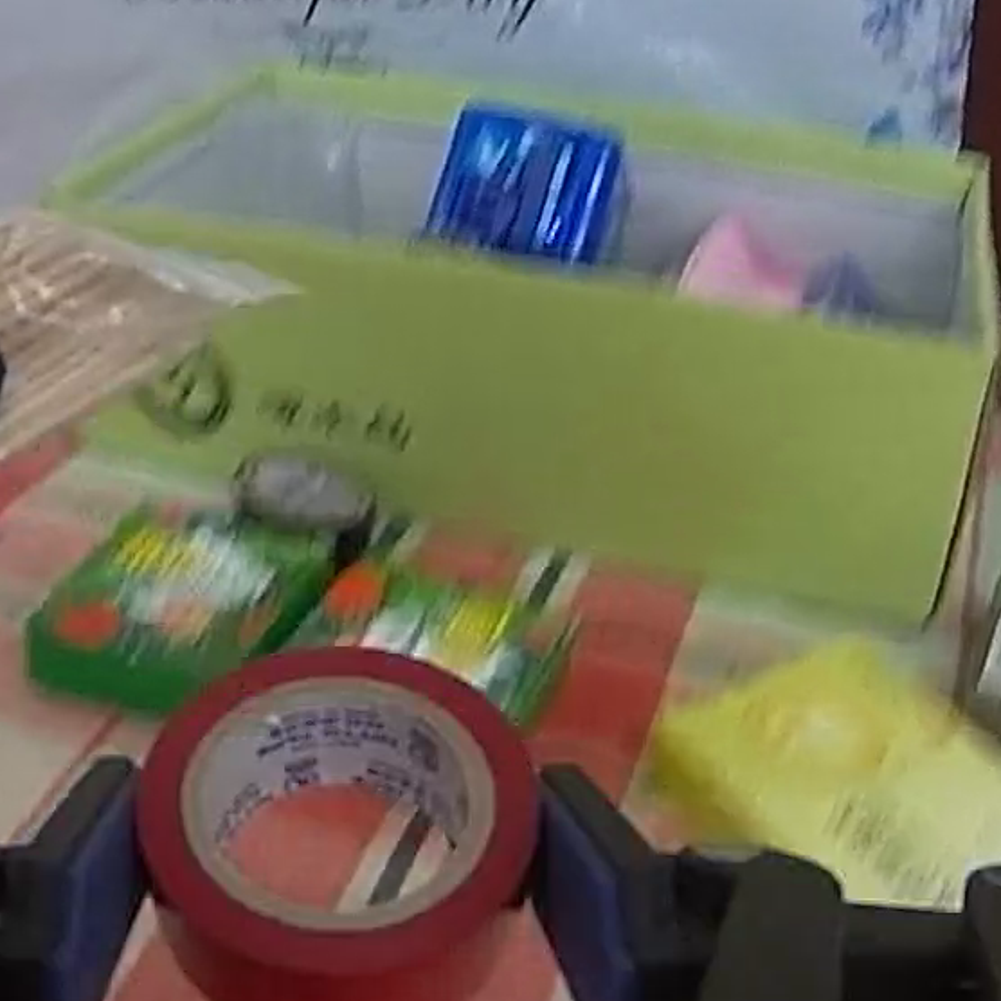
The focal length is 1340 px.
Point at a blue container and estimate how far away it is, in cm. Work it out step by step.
Pixel: (532, 188)
Opposite edges: (441, 164), (622, 210)
Size in pixels = √((622 - 441)² + (210 - 164)²) = 187 px
Real size ≈ 6.2 cm
Depth = focal length · real size / size in pixels = 1340 · 6.2 / 187 = 44.4 cm
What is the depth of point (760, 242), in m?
0.459
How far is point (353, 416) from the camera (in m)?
0.385
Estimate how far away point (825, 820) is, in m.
0.269
